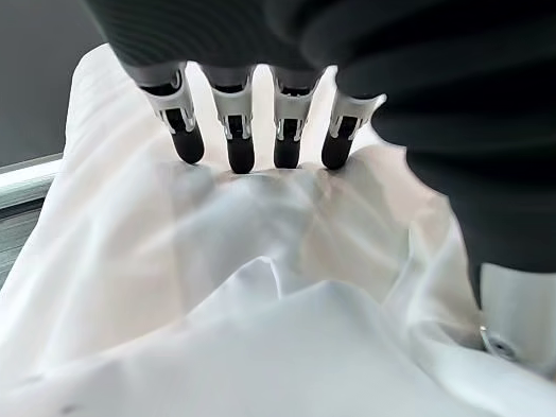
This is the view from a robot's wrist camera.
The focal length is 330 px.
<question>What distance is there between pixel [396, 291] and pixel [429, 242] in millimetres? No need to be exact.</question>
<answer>roughly 23 millimetres</answer>
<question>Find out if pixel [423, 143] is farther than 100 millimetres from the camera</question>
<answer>no</answer>
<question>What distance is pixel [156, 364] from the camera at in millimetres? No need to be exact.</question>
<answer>roughly 94 millimetres</answer>
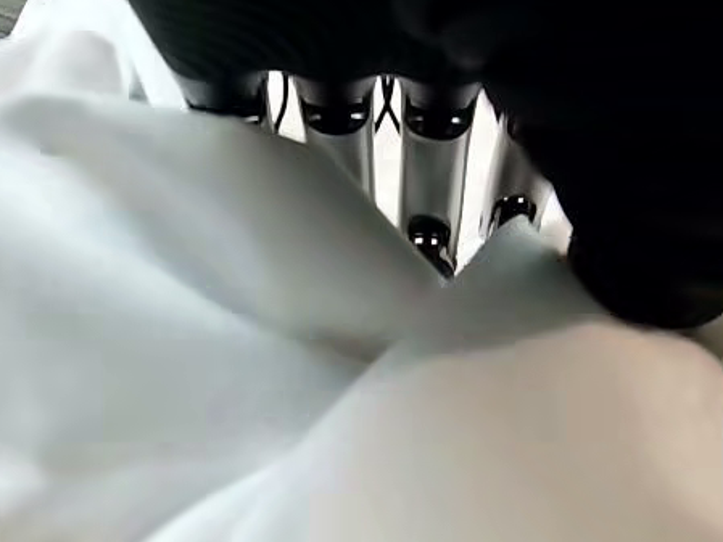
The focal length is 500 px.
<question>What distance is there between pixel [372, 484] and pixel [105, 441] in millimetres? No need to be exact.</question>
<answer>roughly 57 millimetres</answer>
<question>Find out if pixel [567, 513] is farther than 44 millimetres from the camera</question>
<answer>yes</answer>
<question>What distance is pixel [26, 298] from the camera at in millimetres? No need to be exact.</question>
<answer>roughly 119 millimetres</answer>
